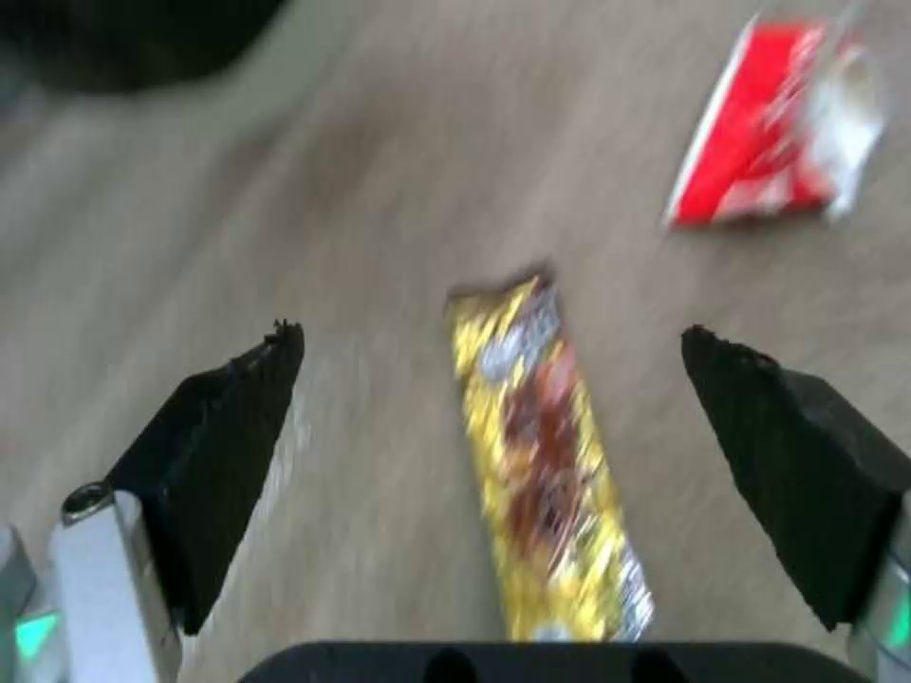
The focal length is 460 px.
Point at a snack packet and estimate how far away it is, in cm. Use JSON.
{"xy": [768, 162], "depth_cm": 30.2}
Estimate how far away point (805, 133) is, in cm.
30.2
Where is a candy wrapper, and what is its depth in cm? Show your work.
Location: (546, 454)
Edges: (476, 475), (602, 449)
Apparent size = √((602 - 476)² + (475 - 449)²) = 129 px
Actual size ≈ 7.4 cm
Depth = focal length × actual size / apparent size = 460 × 7.4 / 129 = 26.4 cm
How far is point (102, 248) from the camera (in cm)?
44.0
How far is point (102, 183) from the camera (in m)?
0.48
